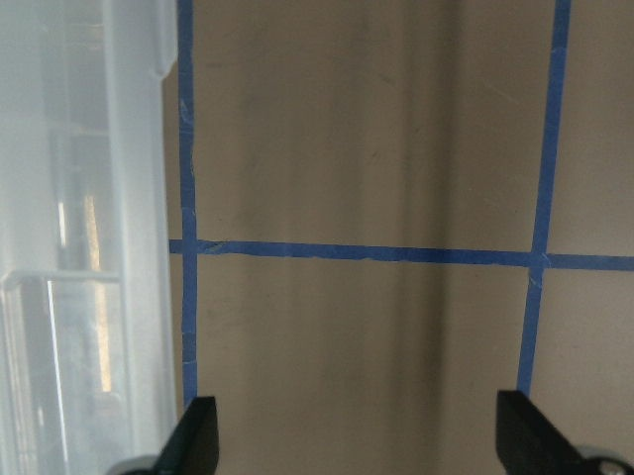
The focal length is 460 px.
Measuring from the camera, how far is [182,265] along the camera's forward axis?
0.318 meters

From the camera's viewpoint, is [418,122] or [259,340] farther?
[259,340]

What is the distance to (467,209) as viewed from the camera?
0.307m

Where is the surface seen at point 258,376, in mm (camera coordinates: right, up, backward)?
(-44, -100, -330)

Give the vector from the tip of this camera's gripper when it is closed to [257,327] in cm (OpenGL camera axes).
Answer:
(-5.5, -0.5, -16.4)

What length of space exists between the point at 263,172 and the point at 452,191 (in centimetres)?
12.6

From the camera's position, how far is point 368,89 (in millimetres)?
297

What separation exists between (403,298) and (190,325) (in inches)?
5.92

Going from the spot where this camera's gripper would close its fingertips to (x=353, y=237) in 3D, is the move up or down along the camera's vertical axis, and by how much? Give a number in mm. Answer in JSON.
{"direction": "up", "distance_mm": 58}

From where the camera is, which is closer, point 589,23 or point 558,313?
point 589,23

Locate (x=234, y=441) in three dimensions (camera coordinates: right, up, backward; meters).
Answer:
(-0.062, -0.151, -0.339)

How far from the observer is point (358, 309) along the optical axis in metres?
0.320

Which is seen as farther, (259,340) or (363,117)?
(259,340)

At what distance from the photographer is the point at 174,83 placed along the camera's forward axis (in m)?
0.299

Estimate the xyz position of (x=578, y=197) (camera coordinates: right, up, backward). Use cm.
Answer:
(17.1, 2.7, -30.4)

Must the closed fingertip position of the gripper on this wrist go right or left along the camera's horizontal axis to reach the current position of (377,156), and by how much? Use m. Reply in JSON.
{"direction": "right", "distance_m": 0.027}

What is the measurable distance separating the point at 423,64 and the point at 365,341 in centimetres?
18.9

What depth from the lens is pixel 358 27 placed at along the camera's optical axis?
29.1 cm

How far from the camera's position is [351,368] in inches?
12.88

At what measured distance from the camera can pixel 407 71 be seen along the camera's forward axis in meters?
0.294

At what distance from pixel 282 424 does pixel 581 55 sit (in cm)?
32.0

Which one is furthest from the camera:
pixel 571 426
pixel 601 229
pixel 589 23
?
pixel 571 426

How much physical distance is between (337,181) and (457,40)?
116mm

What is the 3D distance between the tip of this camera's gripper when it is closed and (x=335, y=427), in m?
0.192

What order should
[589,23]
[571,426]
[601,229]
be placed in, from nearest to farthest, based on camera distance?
1. [589,23]
2. [601,229]
3. [571,426]

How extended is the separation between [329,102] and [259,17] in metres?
0.069

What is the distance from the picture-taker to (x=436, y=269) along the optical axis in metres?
0.314
